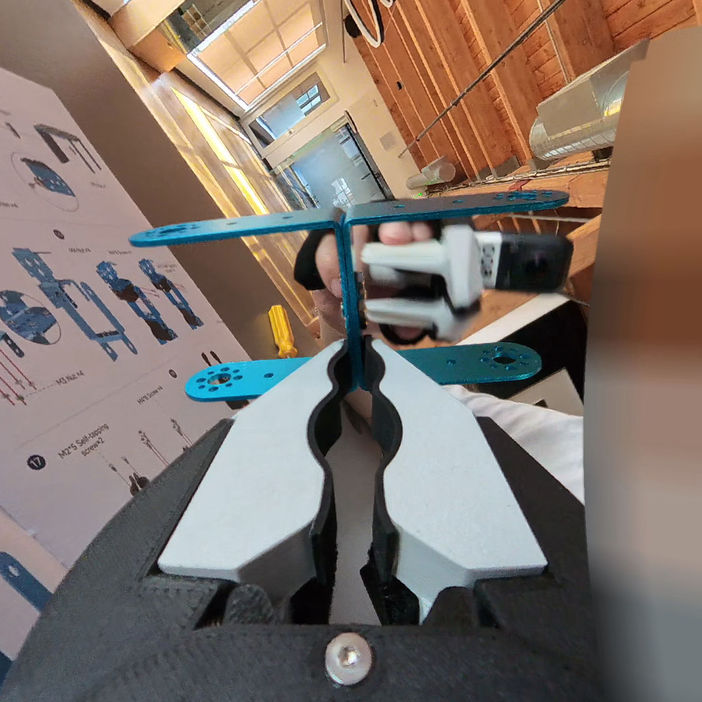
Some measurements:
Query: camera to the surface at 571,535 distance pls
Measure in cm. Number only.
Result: 6.6
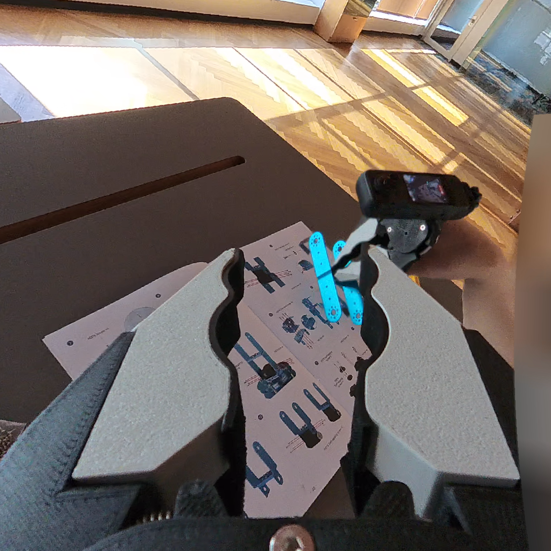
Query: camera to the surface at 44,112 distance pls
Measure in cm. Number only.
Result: 234.5
